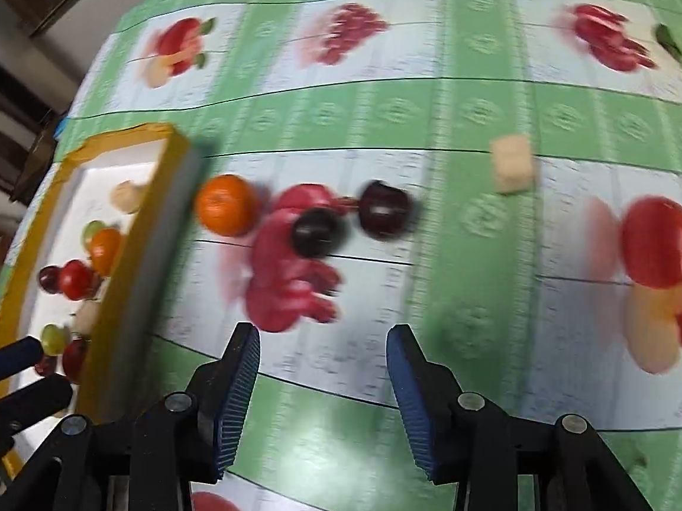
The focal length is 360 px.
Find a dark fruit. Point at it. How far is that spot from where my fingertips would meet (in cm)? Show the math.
Where the fingertips would meet: pixel (322, 339), depth ~ 12.9 cm
Dark fruit: pixel (383, 204), depth ~ 16.6 cm
Ahead = object depth - fingertip depth = 16.6 - 12.9 = 3.7 cm
Right of the fingertips ~ 2.9 cm
Down from the fingertips ~ -5.3 cm
Straight-line distance = sqrt(ahead**2 + right**2 + down**2) = sqrt(3.7**2 + 2.9**2 + (-5.3)**2) = 7.1 cm
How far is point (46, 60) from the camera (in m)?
1.33
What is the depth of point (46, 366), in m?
0.23
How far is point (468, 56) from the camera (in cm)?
21.1
